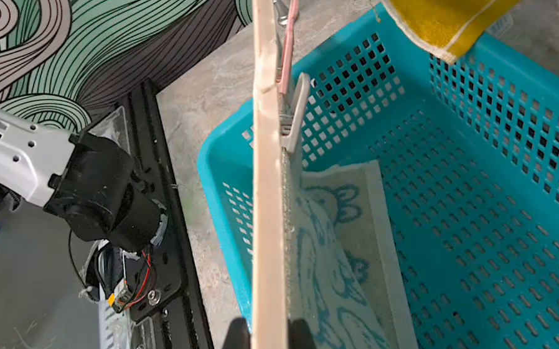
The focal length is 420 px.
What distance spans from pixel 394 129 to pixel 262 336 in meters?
0.40

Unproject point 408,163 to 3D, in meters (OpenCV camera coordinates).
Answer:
(0.129, -0.013, 0.430)

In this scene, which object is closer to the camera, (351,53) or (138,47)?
(351,53)

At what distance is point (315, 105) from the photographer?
1.437 ft

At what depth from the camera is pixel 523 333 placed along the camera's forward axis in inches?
12.87

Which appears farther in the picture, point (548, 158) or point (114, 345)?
point (114, 345)

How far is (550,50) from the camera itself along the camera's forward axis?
1.371ft

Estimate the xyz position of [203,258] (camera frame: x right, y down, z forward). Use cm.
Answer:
(-8.6, 8.4, 48.7)

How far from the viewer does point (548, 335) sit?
320 mm

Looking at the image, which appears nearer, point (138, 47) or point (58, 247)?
point (58, 247)

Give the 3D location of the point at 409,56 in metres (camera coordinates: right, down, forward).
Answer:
(0.133, -0.115, 0.425)

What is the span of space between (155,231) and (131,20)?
0.34 m

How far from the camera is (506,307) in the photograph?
0.34 meters

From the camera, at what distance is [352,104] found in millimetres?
449

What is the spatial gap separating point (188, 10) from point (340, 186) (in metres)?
0.42

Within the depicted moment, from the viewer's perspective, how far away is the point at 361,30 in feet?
1.33

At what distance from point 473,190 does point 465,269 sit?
0.222ft

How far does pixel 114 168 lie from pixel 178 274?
0.13 meters

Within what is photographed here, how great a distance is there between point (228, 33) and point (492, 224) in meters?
0.53

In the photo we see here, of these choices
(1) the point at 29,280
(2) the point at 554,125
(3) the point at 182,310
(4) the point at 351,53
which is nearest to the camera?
(2) the point at 554,125

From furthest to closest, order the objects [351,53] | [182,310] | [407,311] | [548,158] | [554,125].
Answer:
[182,310] > [351,53] > [407,311] > [548,158] > [554,125]

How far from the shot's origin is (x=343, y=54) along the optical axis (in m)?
0.42

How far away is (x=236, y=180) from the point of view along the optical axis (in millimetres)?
424
